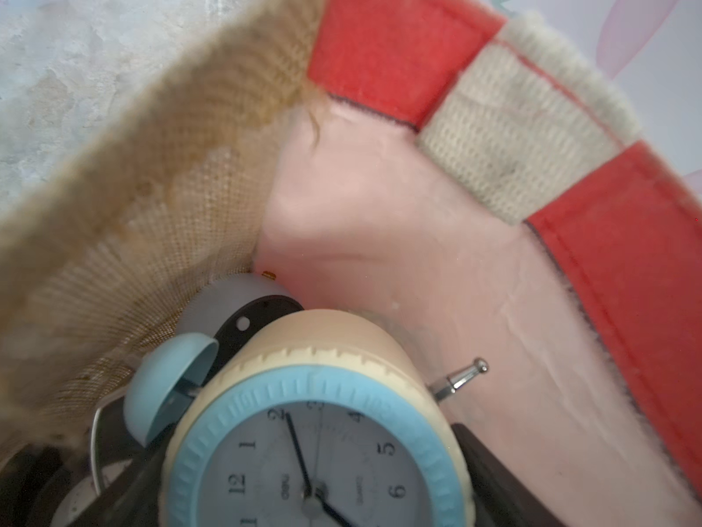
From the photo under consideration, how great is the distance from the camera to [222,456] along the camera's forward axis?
77 millimetres

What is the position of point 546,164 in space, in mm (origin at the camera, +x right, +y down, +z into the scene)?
(51, -24, 83)

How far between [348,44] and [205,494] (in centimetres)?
11.4

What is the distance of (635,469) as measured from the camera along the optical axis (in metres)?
0.10

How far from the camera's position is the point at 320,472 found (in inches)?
3.28

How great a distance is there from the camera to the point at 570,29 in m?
0.28

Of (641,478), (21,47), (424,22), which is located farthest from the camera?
(21,47)

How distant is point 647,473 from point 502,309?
55 mm

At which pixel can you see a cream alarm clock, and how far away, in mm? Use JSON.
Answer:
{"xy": [319, 456], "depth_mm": 83}

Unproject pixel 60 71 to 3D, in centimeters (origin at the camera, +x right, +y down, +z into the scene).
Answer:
(-28.0, -17.3, 26.1)

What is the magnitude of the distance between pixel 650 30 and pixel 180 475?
0.40 m

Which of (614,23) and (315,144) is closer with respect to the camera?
(315,144)

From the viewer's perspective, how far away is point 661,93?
0.892 feet

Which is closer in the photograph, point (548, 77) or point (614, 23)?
point (548, 77)

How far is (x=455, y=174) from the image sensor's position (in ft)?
0.30

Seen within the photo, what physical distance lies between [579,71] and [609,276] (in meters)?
0.05

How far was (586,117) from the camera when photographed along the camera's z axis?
75 millimetres

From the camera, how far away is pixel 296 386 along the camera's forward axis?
0.235ft
